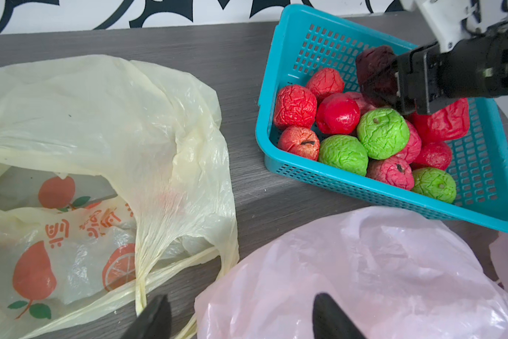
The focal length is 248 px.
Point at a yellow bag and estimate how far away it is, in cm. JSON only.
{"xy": [87, 109], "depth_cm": 23.6}
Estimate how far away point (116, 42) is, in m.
0.438
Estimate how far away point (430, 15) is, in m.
0.255
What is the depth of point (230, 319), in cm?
21.7
